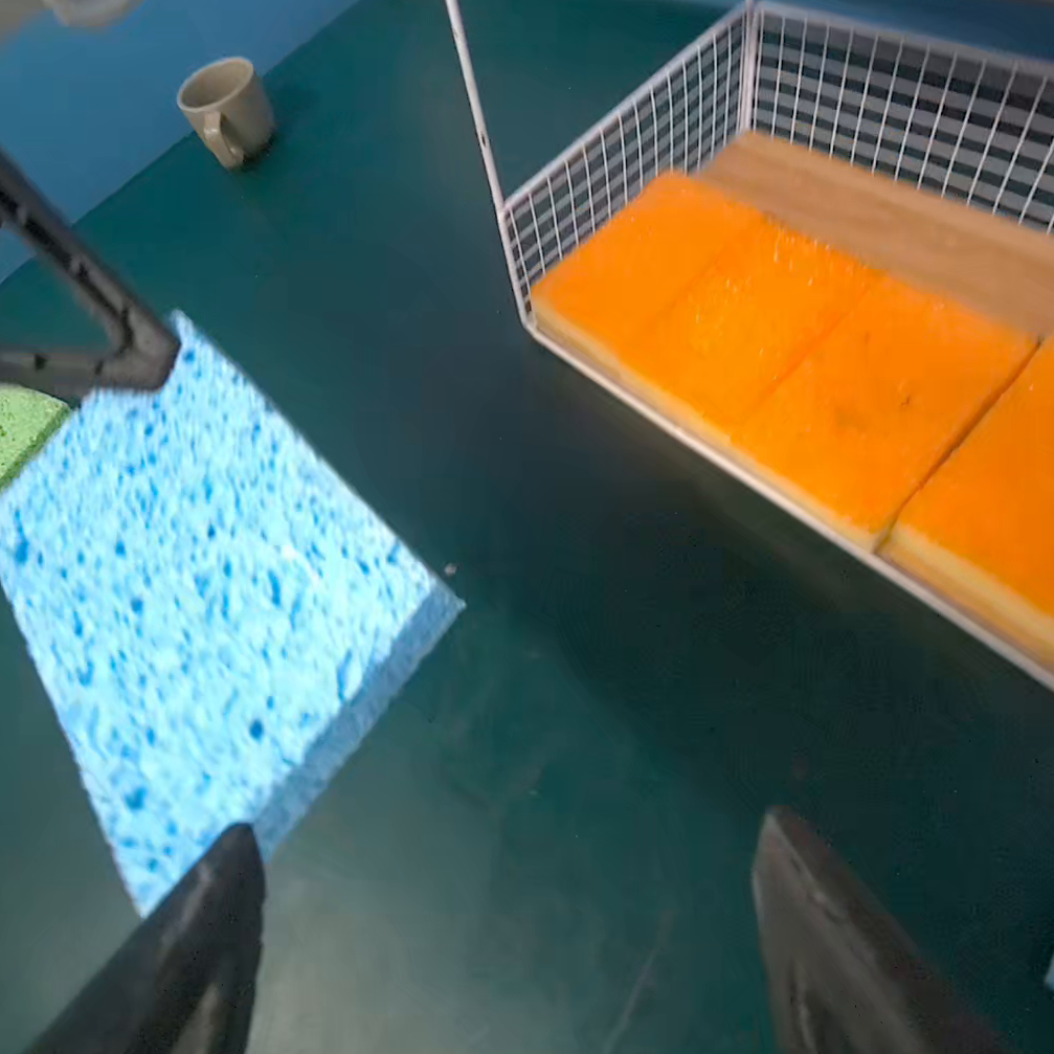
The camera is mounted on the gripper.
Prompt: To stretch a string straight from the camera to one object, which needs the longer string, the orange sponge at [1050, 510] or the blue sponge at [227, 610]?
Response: the orange sponge

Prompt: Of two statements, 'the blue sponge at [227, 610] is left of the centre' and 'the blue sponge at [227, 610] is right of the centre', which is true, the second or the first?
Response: the first

